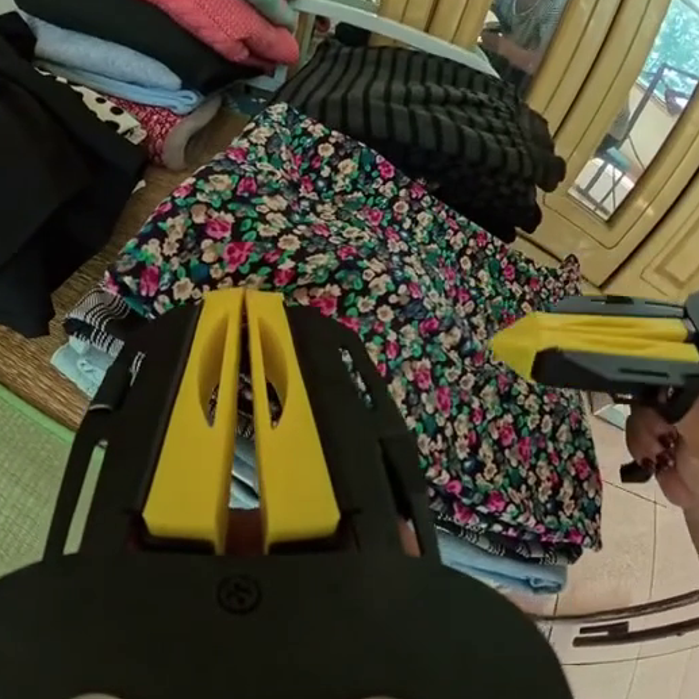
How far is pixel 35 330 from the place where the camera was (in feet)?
0.772

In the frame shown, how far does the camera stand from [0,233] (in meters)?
0.199

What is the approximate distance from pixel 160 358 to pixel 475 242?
40.3 cm

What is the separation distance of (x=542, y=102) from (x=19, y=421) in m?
1.337

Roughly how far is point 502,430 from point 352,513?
1.011 ft

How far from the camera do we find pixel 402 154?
47.5cm

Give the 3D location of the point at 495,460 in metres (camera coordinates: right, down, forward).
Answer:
(0.129, 0.095, 0.321)

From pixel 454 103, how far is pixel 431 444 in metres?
0.504

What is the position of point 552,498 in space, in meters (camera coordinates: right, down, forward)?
(0.191, 0.135, 0.320)

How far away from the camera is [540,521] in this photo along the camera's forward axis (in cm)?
30.1

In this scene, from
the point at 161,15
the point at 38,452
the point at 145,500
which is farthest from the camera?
the point at 161,15

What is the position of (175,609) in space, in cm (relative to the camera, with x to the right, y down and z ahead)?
(-2.2, 3.9, 4.5)

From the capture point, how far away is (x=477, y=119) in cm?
49.1

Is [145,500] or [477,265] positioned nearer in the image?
[145,500]

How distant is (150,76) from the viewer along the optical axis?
1.460 feet

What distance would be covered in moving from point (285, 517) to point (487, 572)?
0.305 metres

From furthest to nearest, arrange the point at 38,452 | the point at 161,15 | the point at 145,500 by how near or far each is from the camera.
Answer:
the point at 161,15, the point at 38,452, the point at 145,500

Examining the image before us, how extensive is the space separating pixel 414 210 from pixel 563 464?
296 mm

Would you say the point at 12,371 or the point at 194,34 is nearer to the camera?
the point at 12,371

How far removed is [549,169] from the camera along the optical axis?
0.521 meters

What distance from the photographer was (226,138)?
0.592 m

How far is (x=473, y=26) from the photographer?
0.744m

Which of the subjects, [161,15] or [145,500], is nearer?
[145,500]
